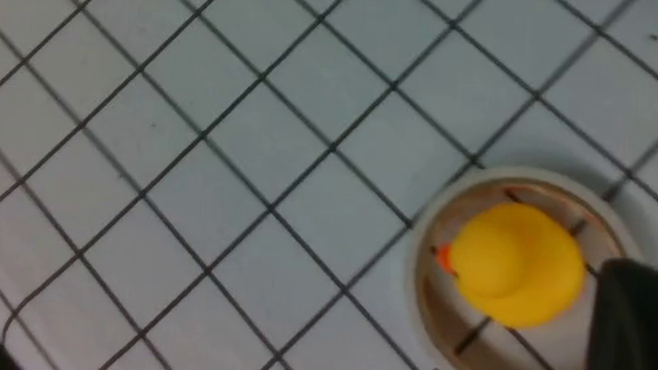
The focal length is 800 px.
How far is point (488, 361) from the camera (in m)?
0.334
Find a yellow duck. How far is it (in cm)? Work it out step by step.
Position in the image: (516, 262)
Endpoints: (466, 300), (566, 229)
Apparent span = √((566 − 466)² + (300 − 229)²) = 123 px
Actual span ≈ 5.1 cm
Distance from the camera = focal length × actual span / apparent span = 800 × 5.1 / 123 = 33.2 cm
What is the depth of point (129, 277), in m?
0.376
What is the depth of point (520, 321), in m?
0.324
